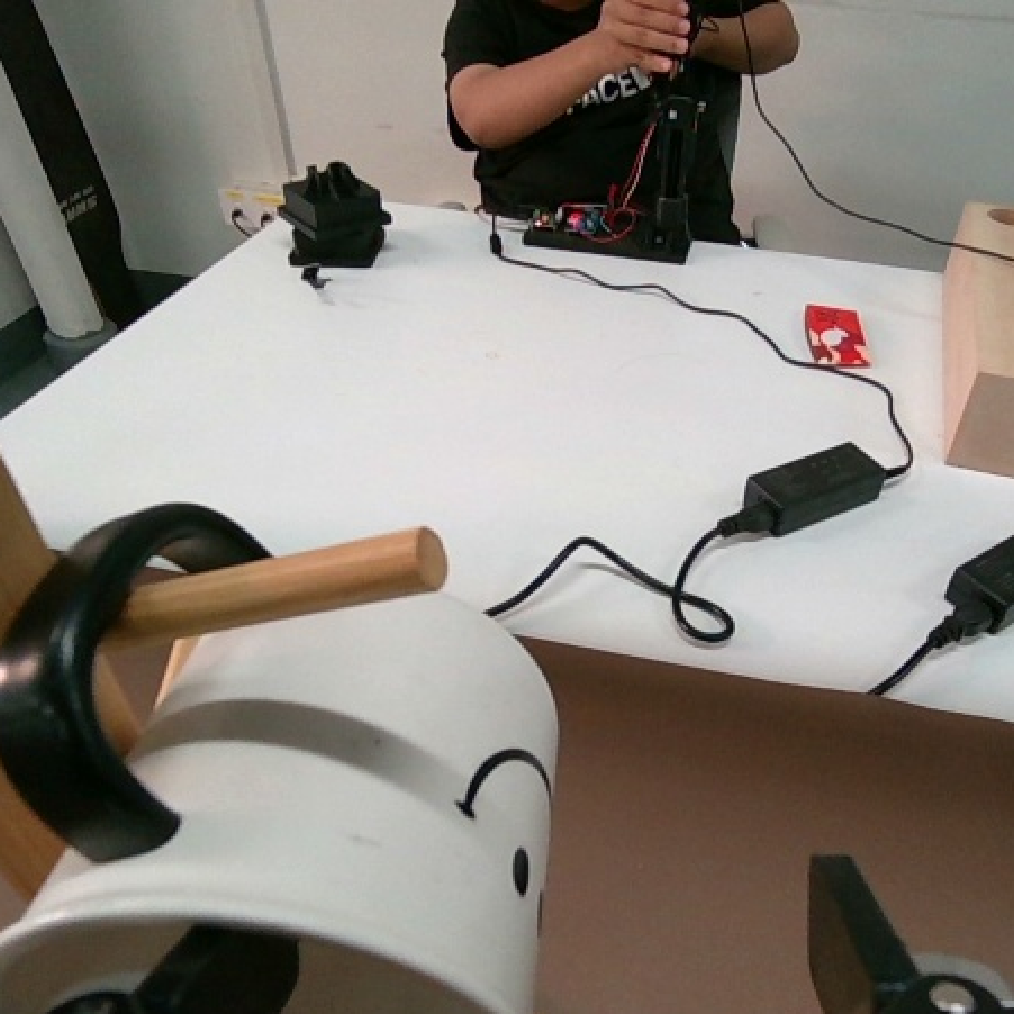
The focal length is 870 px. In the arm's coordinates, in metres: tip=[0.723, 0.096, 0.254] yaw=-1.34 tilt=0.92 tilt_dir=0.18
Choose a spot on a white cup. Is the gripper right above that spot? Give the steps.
White cup: at (351, 763)
Where the gripper would land: (557, 885)
Offset right in the picture ≈ -0.035 m
Offset up in the picture ≈ 0.005 m
Picture right, in the arm's axes = (cos(yaw), sin(yaw)) = (cos(-1.34), sin(-1.34)) = (0.229, -0.973)
Picture up, in the arm's axes = (-sin(yaw), cos(yaw)) = (0.973, 0.229)
Move = offset right × picture right + offset up × picture up = -0.035 × (0.229, -0.973) + 0.005 × (0.973, 0.229) = (-0.003, 0.035) m
Goal = tip + move = (0.723, 0.096) + (-0.003, 0.035) = (0.720, 0.131) m
Length of the move = √((-0.003)² + 0.035²) = 0.035 m
Lined up (within 0.02 m)? 0.035 ≥ 0.02, so no
